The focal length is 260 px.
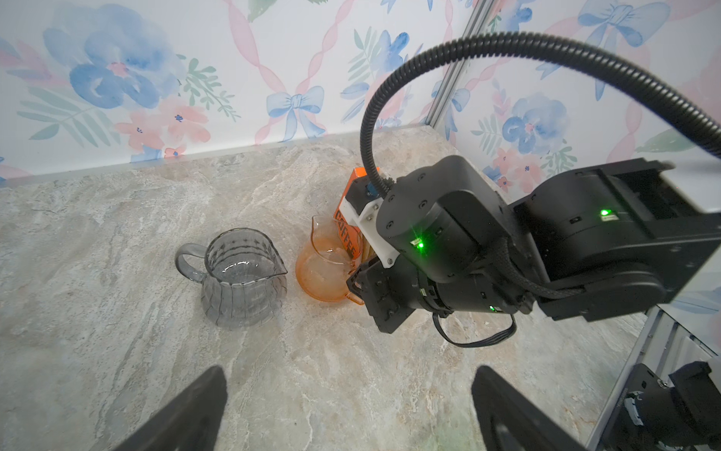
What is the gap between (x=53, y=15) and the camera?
326 millimetres

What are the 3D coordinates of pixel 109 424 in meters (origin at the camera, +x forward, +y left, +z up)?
(0.248, 0.256, -0.190)

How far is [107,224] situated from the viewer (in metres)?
0.376

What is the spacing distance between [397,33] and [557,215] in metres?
0.635

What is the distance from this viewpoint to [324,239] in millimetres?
467

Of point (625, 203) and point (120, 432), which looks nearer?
point (625, 203)

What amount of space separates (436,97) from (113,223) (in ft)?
2.926

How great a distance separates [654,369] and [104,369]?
854mm

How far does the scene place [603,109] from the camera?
58.8 centimetres

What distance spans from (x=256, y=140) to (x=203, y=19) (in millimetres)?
229

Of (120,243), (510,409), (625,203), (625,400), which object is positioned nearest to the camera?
(510,409)

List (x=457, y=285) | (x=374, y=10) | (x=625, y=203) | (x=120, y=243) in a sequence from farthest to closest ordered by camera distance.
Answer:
(x=374, y=10)
(x=120, y=243)
(x=457, y=285)
(x=625, y=203)

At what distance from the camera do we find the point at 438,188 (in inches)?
6.24

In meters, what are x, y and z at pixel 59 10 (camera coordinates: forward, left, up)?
(0.326, 0.392, 0.261)

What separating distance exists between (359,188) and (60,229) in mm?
438

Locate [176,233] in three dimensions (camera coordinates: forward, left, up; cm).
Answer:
(39.8, 29.3, -1.2)

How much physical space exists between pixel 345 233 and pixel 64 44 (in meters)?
0.468

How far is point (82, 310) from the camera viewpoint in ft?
0.990

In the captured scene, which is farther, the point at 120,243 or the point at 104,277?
the point at 120,243

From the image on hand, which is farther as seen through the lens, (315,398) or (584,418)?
(584,418)

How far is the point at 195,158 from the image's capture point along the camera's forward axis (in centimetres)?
50.7

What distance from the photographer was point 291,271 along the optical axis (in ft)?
1.347

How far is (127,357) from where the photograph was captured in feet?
0.938
